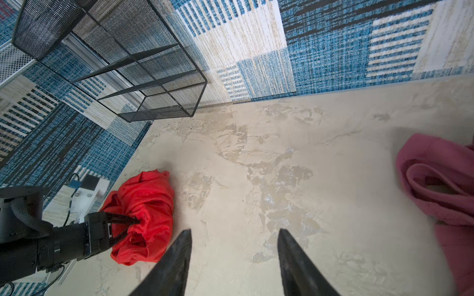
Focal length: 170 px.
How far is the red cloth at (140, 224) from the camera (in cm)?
35.8
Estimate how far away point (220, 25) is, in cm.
36.5
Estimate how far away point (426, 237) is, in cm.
19.8
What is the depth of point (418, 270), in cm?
18.8
